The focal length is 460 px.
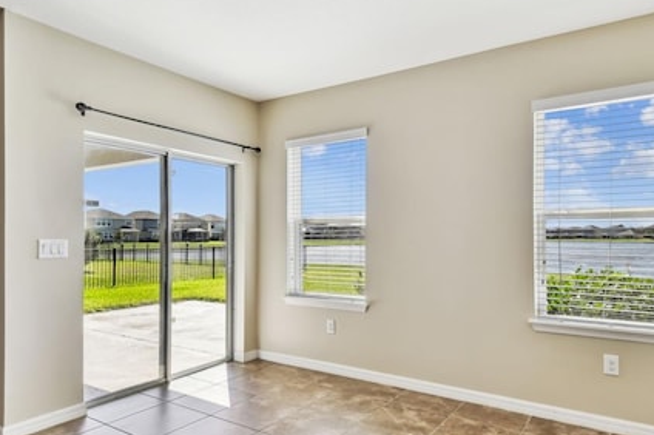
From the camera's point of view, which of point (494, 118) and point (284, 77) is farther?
point (284, 77)

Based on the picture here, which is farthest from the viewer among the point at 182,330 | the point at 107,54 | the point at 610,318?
the point at 182,330

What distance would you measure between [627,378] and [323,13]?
300 centimetres

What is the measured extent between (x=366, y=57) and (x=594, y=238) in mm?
2107

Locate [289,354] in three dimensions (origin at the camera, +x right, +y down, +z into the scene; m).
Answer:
(-0.37, 1.34, 4.52)

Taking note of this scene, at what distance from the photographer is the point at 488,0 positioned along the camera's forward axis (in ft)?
9.11

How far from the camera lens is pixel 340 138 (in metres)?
4.24

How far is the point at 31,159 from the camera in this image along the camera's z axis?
10.1 ft

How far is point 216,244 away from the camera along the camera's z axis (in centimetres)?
455

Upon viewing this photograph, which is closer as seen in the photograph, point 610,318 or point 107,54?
point 610,318

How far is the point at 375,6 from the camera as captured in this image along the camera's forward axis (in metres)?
2.87

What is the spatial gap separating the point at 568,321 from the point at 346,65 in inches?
100

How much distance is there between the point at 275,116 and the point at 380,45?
1608 mm

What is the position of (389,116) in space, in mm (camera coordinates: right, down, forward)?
(535, -857, 3974)

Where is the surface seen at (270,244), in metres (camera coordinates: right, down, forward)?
(-0.56, 0.28, 4.70)

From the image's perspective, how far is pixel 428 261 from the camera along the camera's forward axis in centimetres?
372

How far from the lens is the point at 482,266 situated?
11.3 feet

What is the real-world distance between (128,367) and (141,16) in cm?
264

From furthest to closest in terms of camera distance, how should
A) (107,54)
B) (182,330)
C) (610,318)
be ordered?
(182,330) → (107,54) → (610,318)

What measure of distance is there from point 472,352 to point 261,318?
2187mm

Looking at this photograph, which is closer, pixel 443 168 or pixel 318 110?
pixel 443 168

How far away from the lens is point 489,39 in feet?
10.8

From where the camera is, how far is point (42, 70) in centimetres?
313
